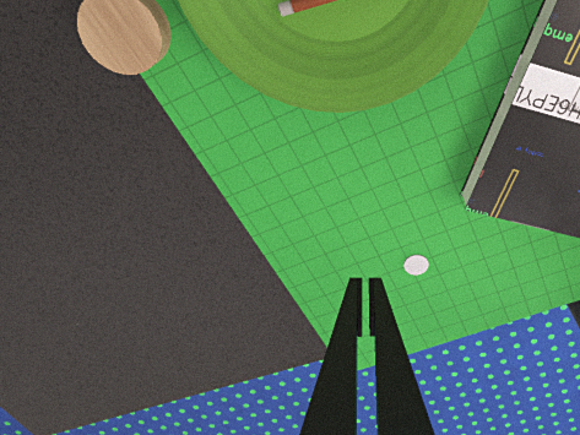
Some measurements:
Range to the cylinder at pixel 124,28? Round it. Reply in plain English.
34 cm or so.
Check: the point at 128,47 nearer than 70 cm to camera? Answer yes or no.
Yes
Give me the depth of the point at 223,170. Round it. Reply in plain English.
Roughly 41 cm.
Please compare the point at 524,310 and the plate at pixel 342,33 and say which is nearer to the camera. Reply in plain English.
The plate at pixel 342,33.
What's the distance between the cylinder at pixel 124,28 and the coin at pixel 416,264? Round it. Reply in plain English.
I'd say 28 cm.
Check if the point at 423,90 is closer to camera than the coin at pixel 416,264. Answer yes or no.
Yes
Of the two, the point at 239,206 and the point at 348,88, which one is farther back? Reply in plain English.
The point at 239,206 is deeper.
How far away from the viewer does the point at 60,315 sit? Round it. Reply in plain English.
Approximately 52 cm.
